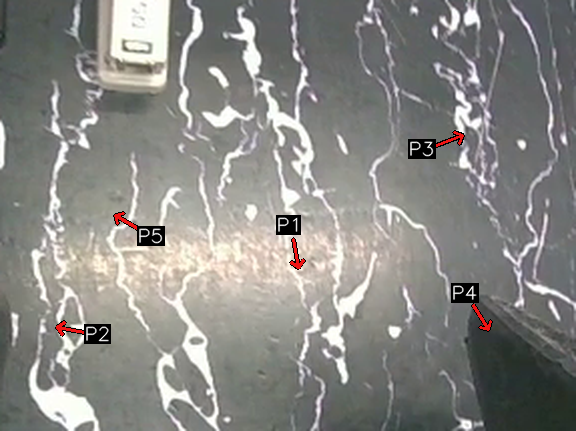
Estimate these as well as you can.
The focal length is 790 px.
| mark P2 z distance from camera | 13.3 inches. |
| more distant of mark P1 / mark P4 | Mark P1. |
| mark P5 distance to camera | 14.0 inches. |
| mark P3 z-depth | 16.4 inches. |
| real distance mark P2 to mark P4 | 9.5 inches. |
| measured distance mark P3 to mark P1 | 4.6 inches. |
